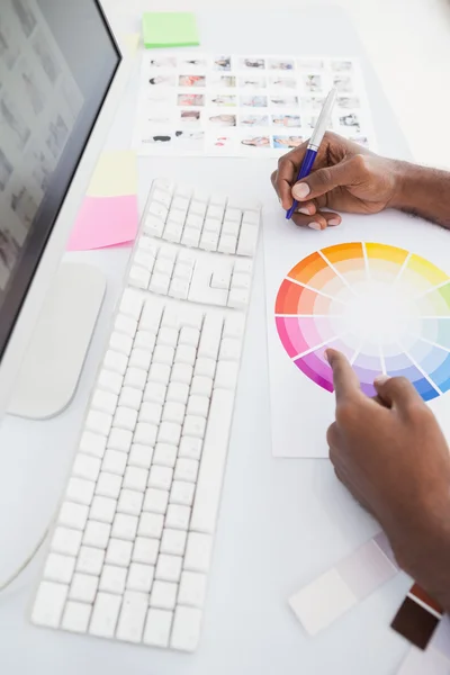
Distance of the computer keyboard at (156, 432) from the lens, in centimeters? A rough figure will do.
79 centimeters.
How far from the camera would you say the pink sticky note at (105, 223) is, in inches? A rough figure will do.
37 inches.
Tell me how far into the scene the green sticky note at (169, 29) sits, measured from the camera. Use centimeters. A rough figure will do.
115 centimeters.
